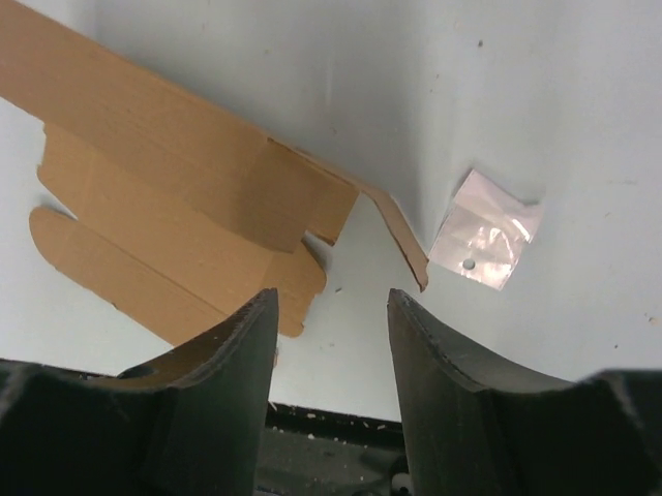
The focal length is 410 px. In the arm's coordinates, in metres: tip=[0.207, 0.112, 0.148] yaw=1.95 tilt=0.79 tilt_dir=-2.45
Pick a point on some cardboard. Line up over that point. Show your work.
Cardboard: at (193, 207)
Going straight down, the gripper lands at: (392, 249)
Gap right in the picture ≈ -0.078 m
Gap up in the picture ≈ 0.032 m
Picture right, in the arm's axes = (cos(yaw), sin(yaw)) = (cos(1.95), sin(1.95)) = (-0.370, 0.929)
Picture up, in the arm's axes = (-sin(yaw), cos(yaw)) = (-0.929, -0.370)
Move = gap right × picture right + gap up × picture up = -0.078 × (-0.370, 0.929) + 0.032 × (-0.929, -0.370) = (-0.001, -0.084) m
New position = tip + move = (0.207, 0.112) + (-0.001, -0.084) = (0.206, 0.028) m
Distance to move = √((-0.001)² + (-0.084)²) = 0.084 m
Lined up before the move (within 0.02 m)? 0.084 ≥ 0.02, so no
